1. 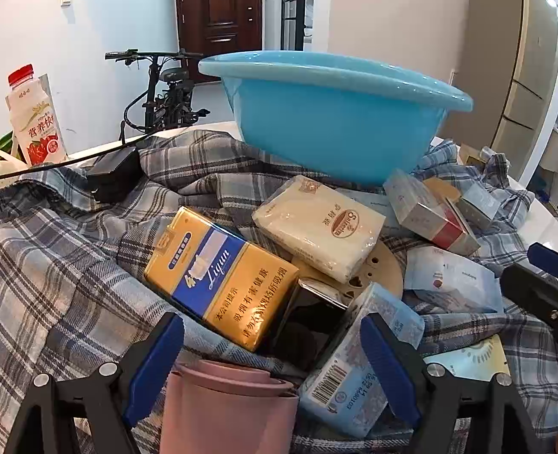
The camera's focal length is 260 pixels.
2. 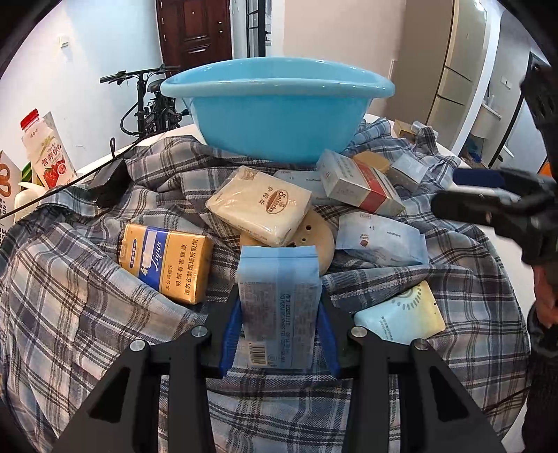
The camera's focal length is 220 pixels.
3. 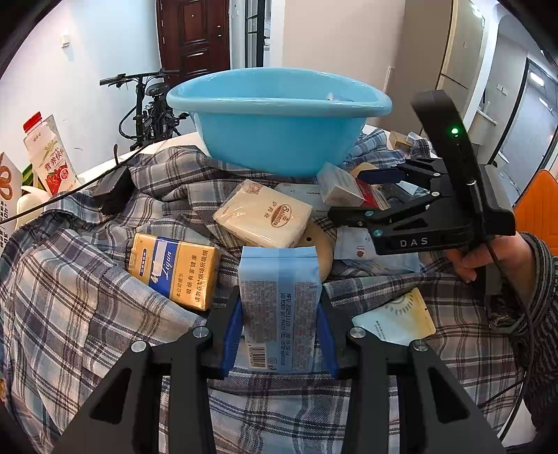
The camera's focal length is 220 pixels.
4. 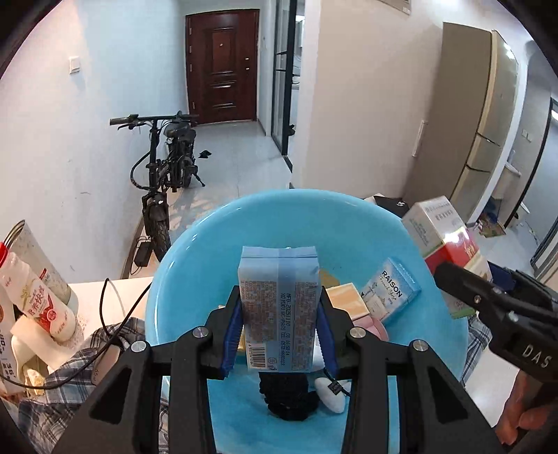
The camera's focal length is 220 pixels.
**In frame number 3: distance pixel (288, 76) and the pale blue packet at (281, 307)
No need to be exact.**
412mm.

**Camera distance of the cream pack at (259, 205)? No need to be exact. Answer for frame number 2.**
169mm.

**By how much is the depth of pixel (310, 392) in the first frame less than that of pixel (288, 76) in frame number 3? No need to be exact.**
229mm.

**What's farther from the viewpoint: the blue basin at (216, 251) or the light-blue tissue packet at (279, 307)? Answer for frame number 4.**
The blue basin.

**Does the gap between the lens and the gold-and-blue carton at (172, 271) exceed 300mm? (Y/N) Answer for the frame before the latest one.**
N.

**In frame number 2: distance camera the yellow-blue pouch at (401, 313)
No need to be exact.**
139mm.

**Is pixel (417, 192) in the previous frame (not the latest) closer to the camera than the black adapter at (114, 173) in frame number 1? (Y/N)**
N.

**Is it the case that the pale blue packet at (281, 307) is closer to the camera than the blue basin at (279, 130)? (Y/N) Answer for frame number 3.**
Y.

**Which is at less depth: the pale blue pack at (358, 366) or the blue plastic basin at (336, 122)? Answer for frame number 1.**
The pale blue pack.

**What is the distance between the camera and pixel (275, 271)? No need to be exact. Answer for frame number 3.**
101mm.

